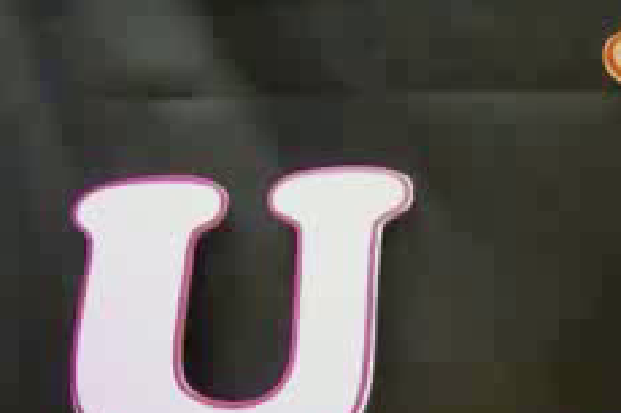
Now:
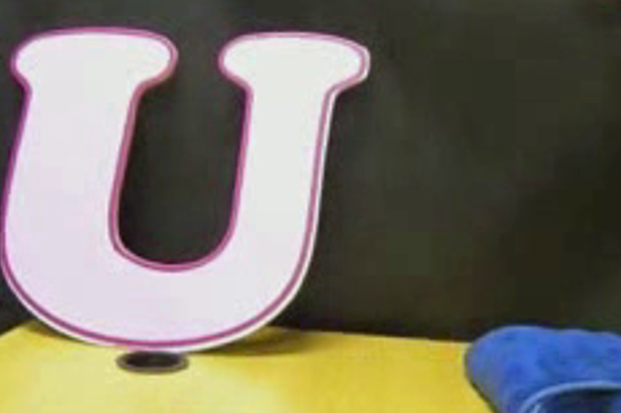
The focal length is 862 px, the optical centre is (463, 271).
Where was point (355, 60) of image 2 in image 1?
[399, 189]
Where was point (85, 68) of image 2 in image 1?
[141, 218]
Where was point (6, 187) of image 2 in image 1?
[74, 334]
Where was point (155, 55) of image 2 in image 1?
[207, 200]
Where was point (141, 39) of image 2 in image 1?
[193, 185]
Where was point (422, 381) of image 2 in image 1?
out of view
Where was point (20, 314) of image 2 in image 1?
out of view
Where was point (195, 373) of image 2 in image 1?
out of view
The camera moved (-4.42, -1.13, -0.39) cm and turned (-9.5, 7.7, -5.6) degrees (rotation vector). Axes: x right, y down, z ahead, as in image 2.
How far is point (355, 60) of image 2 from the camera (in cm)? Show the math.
Same point in image 1: (399, 189)
Lens distortion: too large to triangulate
Depth ≈ 66.7 cm
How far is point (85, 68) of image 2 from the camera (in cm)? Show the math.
Same point in image 1: (141, 218)
Lens distortion: too large to triangulate
Depth ≈ 64.4 cm
